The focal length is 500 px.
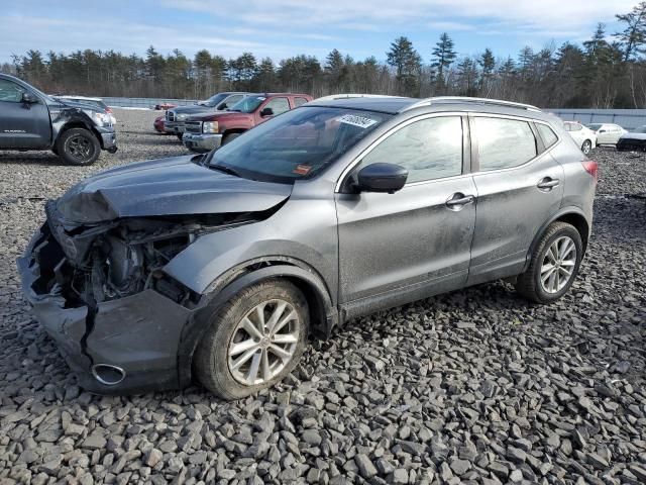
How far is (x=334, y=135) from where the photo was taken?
3.45 m

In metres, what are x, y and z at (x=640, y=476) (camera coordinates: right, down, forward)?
(1.58, 1.16, 2.49)

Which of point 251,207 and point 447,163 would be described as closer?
point 251,207

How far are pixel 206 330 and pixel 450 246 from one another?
5.97ft

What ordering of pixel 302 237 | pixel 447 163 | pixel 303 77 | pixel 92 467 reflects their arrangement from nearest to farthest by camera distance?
pixel 92 467
pixel 302 237
pixel 447 163
pixel 303 77

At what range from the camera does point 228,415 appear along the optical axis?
8.96ft

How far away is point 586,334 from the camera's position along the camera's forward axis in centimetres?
391

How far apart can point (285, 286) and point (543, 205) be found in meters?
2.37

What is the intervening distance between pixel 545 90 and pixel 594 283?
6888 cm

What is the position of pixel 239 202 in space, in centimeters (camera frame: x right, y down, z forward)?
(-46, -22, 276)

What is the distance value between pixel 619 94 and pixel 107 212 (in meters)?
67.1

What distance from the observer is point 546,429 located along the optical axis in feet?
9.17

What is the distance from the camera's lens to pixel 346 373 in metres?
3.21

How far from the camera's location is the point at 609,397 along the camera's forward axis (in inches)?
123

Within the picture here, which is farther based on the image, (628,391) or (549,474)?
(628,391)

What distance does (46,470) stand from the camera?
232 centimetres

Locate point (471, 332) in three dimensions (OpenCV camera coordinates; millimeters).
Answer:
(1145, 694, 3842)

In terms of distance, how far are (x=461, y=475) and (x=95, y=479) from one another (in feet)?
5.66

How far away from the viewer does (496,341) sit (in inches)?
147

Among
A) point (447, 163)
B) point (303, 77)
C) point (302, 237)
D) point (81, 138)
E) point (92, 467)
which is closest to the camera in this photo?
point (92, 467)

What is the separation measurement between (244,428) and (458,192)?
2.10m

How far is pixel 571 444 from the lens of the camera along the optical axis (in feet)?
8.86

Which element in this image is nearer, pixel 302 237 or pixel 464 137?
pixel 302 237
